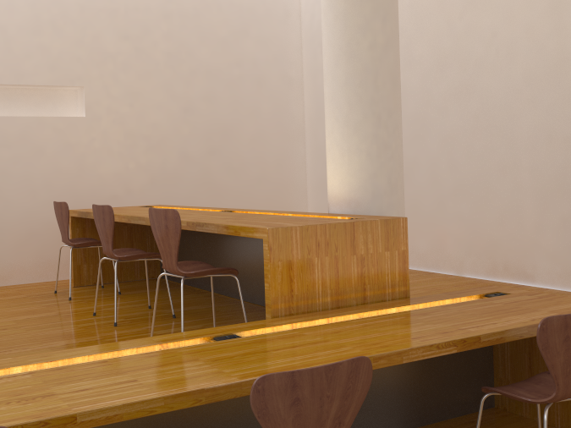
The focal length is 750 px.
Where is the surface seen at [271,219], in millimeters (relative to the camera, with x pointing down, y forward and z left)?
(27, 3751, 72)

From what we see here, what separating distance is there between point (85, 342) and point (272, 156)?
3.79 meters

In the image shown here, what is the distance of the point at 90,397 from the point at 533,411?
2.30 meters

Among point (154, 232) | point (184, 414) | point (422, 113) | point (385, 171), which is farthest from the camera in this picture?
point (422, 113)

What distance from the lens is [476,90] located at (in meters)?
5.52

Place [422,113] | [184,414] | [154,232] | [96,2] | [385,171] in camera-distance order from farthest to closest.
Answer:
[96,2]
[422,113]
[385,171]
[154,232]
[184,414]

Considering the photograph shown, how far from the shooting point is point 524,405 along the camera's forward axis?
364cm

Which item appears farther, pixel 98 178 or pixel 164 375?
pixel 98 178

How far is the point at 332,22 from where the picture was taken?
4029 millimetres

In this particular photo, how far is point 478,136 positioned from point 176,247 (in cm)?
289

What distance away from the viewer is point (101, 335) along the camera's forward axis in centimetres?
406

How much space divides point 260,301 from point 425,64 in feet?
8.10

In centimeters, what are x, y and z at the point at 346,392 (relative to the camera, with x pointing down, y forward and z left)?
(49, 208, -17)

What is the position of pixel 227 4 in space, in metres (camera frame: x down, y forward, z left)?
(-1.99, 7.07, 0.55)

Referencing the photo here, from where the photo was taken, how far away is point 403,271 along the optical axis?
3.55 metres

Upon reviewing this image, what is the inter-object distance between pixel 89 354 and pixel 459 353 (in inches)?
73.3

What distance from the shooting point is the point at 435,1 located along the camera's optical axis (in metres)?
5.83

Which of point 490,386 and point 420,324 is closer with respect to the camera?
point 420,324

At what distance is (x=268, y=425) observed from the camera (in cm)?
198

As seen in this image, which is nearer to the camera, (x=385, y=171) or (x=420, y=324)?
(x=420, y=324)

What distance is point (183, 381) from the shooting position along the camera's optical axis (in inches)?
88.3

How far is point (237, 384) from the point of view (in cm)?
223

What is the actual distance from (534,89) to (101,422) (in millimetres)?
3998
